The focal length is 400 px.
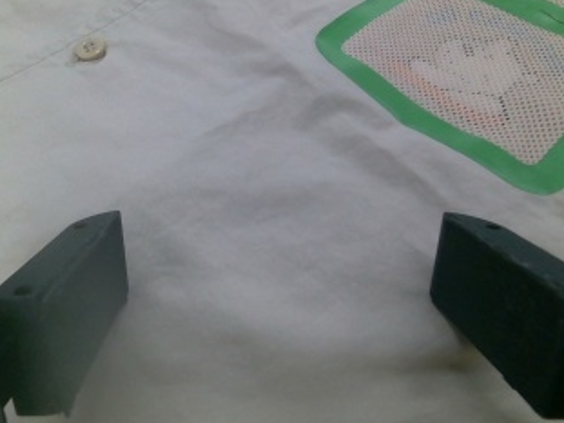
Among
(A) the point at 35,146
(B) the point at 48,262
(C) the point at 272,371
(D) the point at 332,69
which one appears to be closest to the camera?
(B) the point at 48,262

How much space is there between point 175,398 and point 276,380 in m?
0.023

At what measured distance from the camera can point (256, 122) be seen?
12.3 cm

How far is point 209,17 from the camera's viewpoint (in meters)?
0.145

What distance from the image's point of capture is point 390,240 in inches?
4.25

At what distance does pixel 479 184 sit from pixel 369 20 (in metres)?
0.076

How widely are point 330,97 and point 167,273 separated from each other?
0.077 metres

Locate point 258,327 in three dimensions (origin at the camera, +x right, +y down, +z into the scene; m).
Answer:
(-0.006, 0.028, 0.094)

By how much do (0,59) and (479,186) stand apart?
163mm

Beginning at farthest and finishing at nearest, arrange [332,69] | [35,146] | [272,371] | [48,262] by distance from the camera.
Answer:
[332,69]
[35,146]
[272,371]
[48,262]

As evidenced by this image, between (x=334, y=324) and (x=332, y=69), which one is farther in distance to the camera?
(x=332, y=69)

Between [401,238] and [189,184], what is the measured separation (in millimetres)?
60

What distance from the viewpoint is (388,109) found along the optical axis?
13.1cm

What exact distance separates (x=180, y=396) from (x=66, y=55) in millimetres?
120

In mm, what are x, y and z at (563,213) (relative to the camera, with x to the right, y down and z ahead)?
(77, 0, 116)

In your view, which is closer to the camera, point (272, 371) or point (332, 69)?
point (272, 371)

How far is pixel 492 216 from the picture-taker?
11.3 cm

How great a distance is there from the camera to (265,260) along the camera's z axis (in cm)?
10.2

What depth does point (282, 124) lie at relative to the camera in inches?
4.87

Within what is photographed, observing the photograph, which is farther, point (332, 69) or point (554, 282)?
point (332, 69)

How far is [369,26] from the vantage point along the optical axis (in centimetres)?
15.0

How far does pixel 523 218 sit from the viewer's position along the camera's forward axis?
11.4 cm

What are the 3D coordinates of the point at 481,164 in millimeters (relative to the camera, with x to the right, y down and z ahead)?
(58, -14, 122)
